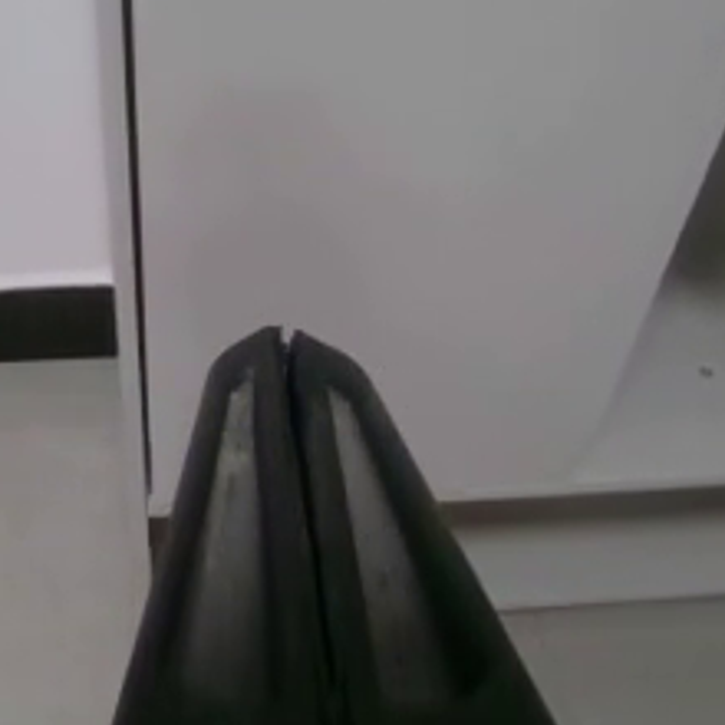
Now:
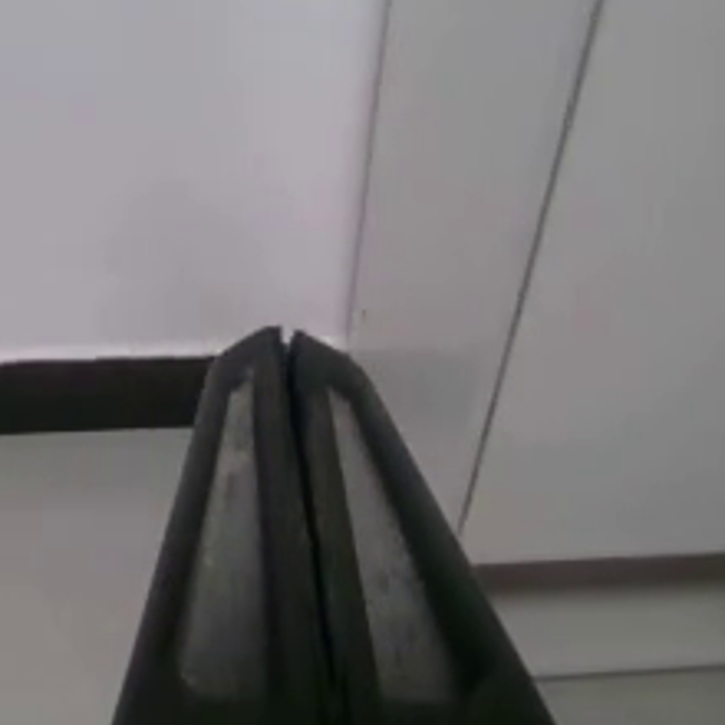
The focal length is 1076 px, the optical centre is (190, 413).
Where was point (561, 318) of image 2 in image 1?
[178, 263]
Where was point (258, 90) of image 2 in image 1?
out of view
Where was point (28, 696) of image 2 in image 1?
out of view
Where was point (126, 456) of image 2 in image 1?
out of view
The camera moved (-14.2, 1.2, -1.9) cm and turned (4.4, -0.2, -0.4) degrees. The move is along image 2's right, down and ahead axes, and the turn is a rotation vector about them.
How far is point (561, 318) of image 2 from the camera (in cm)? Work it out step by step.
Same point in image 1: (178, 263)
Lens distortion: small
Corrected for the turn = (178, 263) rotated by (-4.4, 0.2, 0.4) degrees = (183, 346)
Shift in x = 183 − 561 = -378 px
Pixels from centre = 183 − 190 = -7 px
Depth = (focal length × move right − pixels from centre × move ahead) / shift = (1076 × (-14.2) − (-7) × (-1.9)) / (-378) = (-15279.2 − 13.3) / (-378) = -15292.5 / (-378) = 40.5 cm
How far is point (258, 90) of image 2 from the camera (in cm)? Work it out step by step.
Same point in image 1: out of view, so can't triangulate
Depth by eye ≈ 56.1 cm
